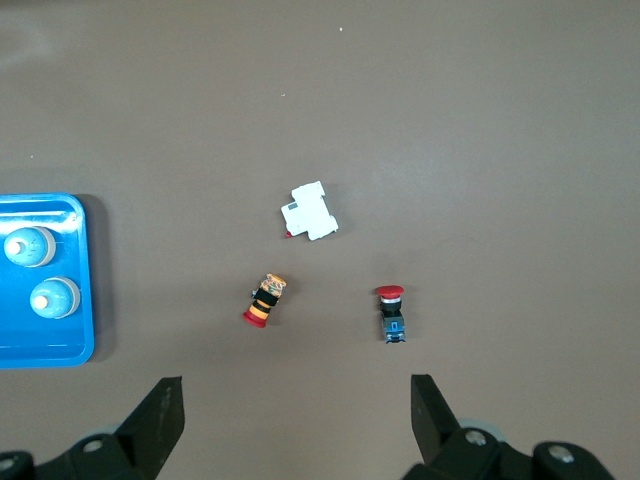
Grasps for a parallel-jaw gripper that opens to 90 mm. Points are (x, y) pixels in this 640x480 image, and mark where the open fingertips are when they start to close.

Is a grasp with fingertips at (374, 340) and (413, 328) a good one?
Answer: Yes

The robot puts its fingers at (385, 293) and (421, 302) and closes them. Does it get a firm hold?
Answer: No

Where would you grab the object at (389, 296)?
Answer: [[373, 312], [406, 310]]

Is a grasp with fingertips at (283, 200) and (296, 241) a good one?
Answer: Yes

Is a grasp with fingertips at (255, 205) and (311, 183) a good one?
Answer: No

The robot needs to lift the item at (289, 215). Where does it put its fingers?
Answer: [[302, 238], [313, 178]]

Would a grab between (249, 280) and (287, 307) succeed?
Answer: Yes

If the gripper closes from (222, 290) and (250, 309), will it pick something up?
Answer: No

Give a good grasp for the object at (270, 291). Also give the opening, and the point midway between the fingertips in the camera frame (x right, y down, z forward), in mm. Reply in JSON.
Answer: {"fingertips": [[249, 288], [282, 306]], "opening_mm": 57, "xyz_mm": [-85, 85, 586]}

